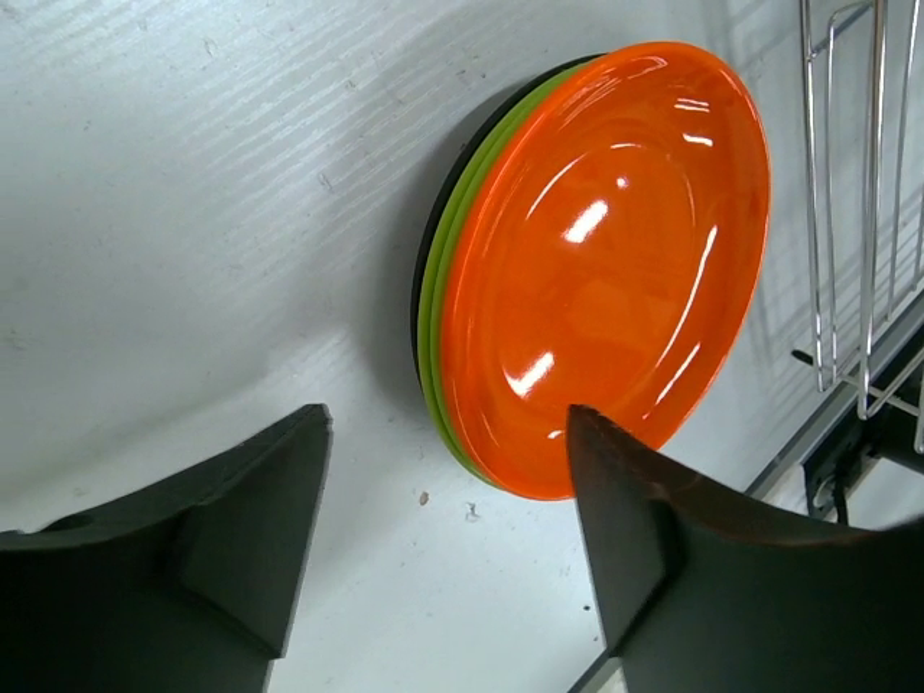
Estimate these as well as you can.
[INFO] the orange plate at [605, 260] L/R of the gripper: Right
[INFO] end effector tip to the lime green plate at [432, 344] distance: 2.0 cm
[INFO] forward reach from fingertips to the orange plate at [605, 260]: 7.2 cm
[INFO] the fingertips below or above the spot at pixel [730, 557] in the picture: Above
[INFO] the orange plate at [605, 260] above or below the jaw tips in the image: Above
